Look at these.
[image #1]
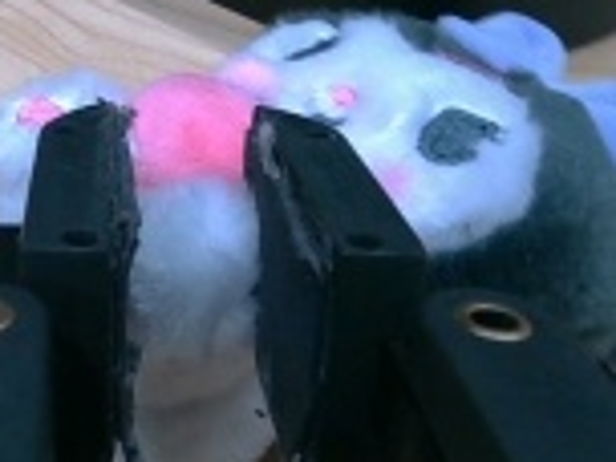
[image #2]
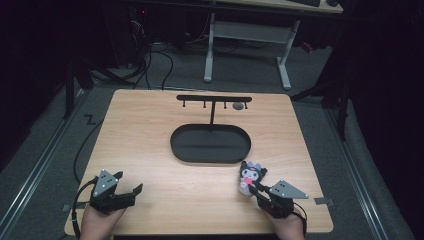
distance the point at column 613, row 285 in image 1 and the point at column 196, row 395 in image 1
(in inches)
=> As the crow flies, the point at column 613, row 285 in image 1 to the point at column 196, row 395 in image 1 is 1.9 inches.
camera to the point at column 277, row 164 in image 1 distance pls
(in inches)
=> The camera depth at the point at column 277, row 164 in image 1 is 3.8 inches.
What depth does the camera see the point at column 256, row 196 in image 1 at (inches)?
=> Seen from the camera, the point at column 256, row 196 in image 1 lies at a depth of 3.9 inches.
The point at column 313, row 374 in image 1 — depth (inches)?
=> The distance from the camera to the point at column 313, row 374 in image 1 comes out to 3.2 inches.
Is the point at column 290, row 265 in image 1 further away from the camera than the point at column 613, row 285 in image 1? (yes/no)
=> no
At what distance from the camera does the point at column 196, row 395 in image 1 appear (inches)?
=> The estimated depth of the point at column 196, row 395 in image 1 from the camera is 3.9 inches.
